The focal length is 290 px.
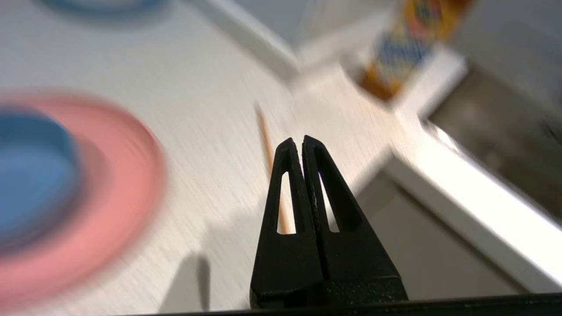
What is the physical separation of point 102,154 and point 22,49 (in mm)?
209

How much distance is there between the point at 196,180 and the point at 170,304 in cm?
10.9

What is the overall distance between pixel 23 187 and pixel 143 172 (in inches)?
3.77

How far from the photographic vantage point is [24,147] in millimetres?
252

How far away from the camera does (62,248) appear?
0.697 ft

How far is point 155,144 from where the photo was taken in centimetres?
28.5

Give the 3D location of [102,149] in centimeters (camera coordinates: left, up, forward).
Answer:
(16.8, 1.1, 27.2)

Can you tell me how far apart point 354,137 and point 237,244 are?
0.201 meters

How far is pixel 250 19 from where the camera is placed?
427 millimetres

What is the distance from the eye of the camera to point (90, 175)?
25.5cm

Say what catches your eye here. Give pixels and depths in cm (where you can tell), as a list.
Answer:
- pale blue bowl (30, 171): 25.3 cm
- pink plate (110, 210)
- thin wooden chopstick (264, 131): 33.3 cm

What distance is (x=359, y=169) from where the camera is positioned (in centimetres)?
33.1

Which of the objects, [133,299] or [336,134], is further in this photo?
[336,134]

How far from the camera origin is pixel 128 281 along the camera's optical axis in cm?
21.3

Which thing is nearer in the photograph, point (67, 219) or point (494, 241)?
point (67, 219)

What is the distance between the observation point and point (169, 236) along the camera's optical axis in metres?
0.238

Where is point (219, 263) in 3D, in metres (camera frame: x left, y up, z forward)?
(0.049, -0.085, 0.236)

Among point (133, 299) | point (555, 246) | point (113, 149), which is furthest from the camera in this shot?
point (555, 246)
